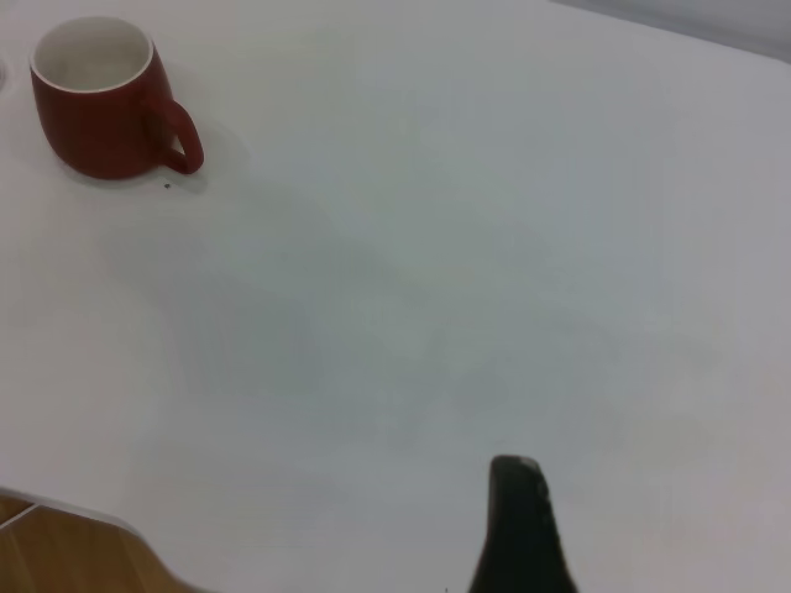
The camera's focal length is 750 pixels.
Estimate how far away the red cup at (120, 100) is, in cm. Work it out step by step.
True span: about 9.5 cm
Opposite edges: (47, 138), (166, 78)
Span in pixels = sqrt((166 - 47)^2 + (138 - 78)^2) = 133 px
Depth = focal length * true span / span in pixels = 750 * 9.5 / 133 = 53.6 cm
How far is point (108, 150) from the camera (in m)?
0.535
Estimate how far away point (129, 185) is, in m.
0.569
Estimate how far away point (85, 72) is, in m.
0.550
